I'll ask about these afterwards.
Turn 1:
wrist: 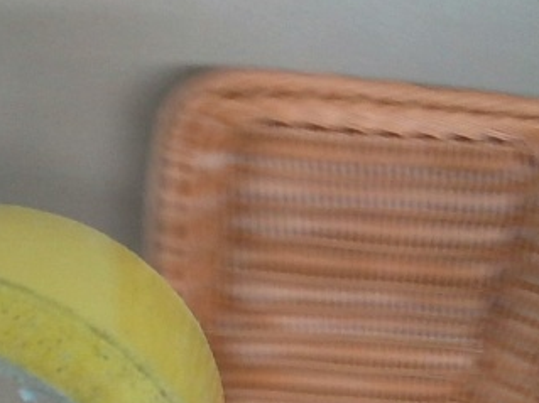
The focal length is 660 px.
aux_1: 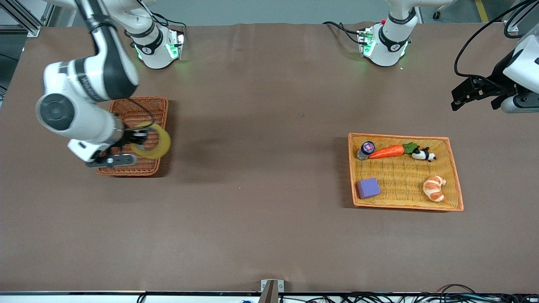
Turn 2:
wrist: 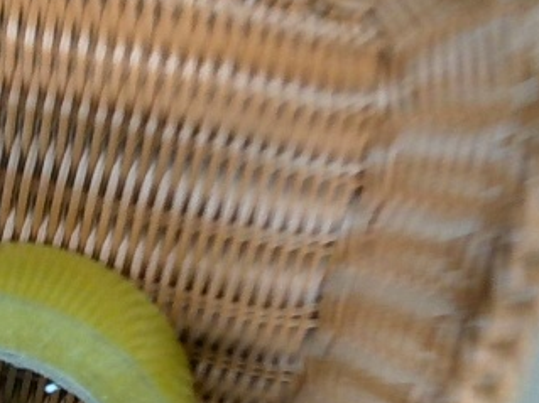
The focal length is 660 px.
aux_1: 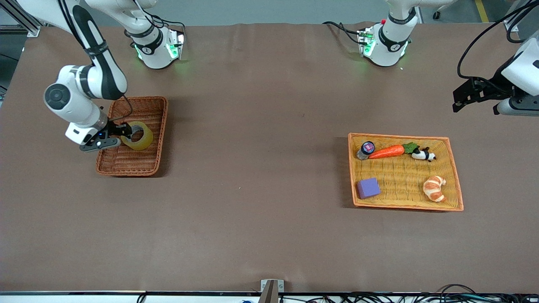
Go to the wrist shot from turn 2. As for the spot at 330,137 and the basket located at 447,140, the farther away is the spot at 330,137.
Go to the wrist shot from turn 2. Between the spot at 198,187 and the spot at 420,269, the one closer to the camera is the spot at 420,269.
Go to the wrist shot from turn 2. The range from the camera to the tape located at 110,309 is 7 inches.
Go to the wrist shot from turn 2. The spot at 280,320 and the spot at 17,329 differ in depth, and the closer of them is the spot at 17,329.
